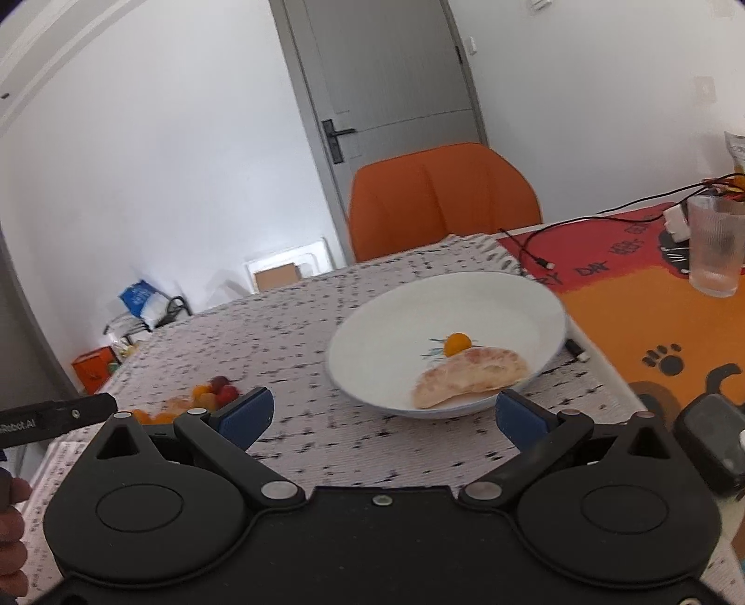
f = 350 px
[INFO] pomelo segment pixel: (470, 375)
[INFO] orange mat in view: Yes
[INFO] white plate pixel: (512, 298)
